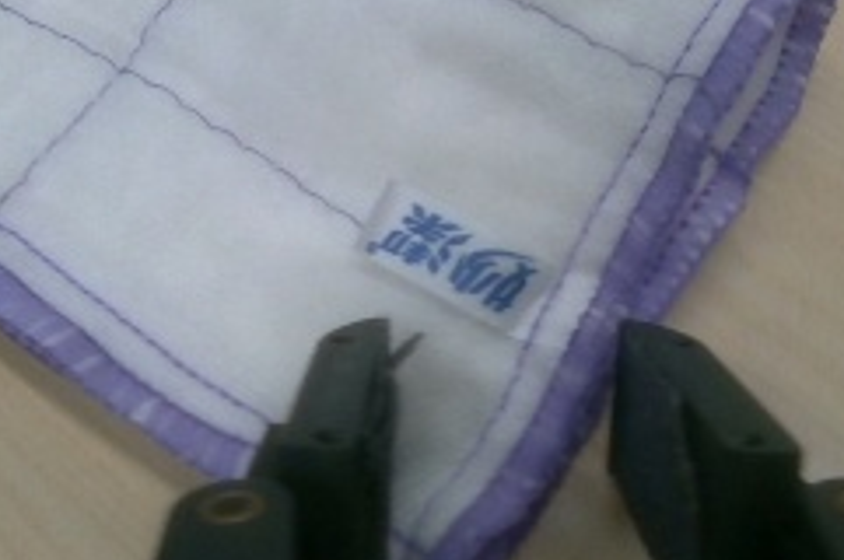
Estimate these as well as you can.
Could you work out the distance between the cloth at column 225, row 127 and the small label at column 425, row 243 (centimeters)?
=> 4.1 cm
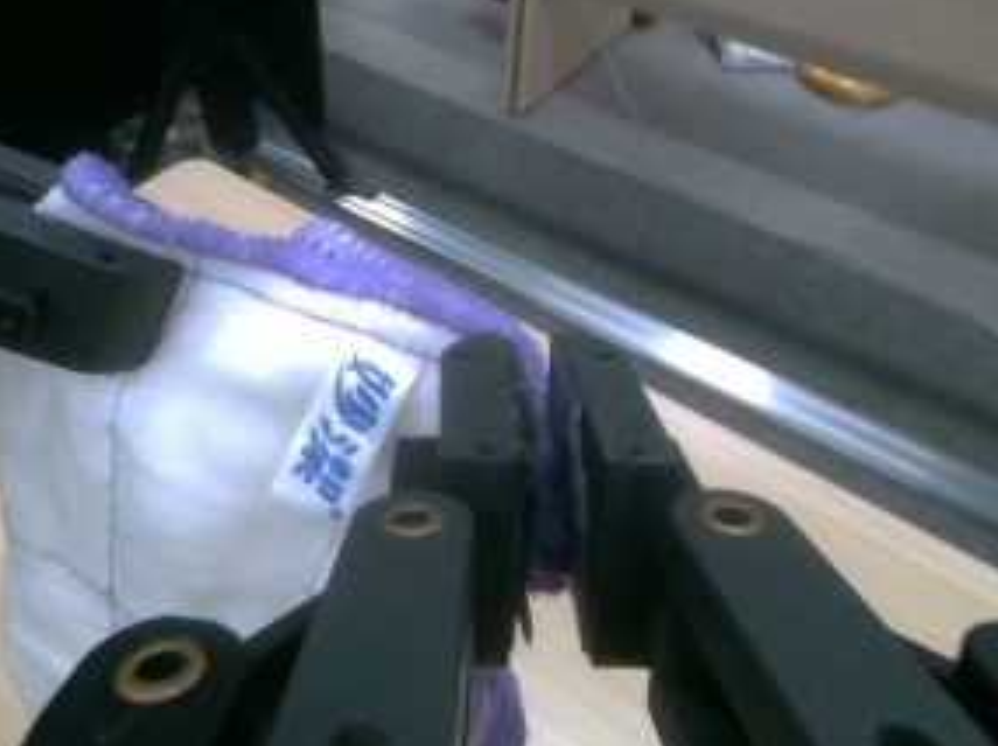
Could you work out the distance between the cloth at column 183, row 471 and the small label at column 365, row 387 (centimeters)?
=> 3.7 cm
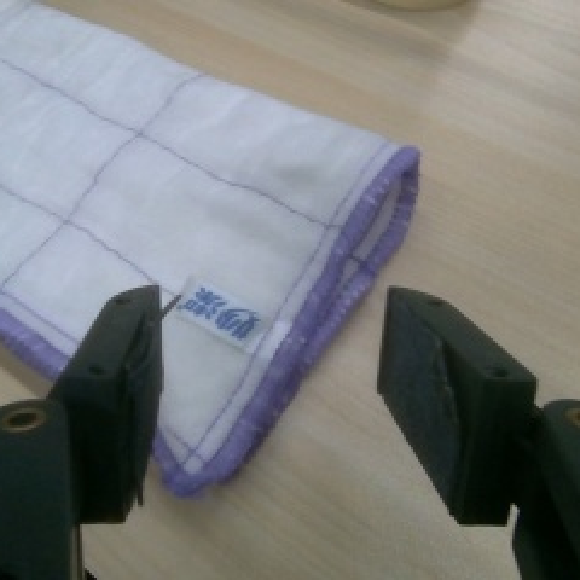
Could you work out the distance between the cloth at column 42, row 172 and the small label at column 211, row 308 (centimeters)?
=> 9.0 cm
